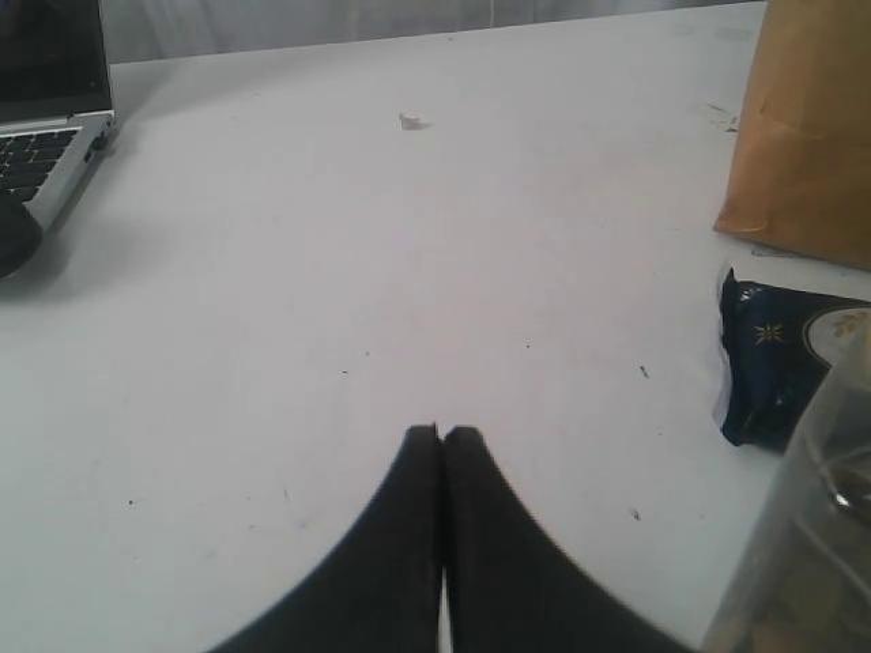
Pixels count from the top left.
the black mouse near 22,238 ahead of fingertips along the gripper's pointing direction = 28.1 centimeters
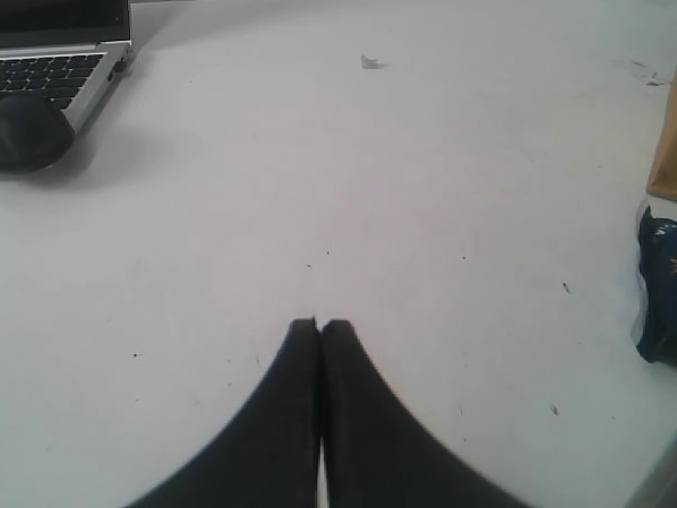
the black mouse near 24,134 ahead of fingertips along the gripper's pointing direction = 26.6 centimeters
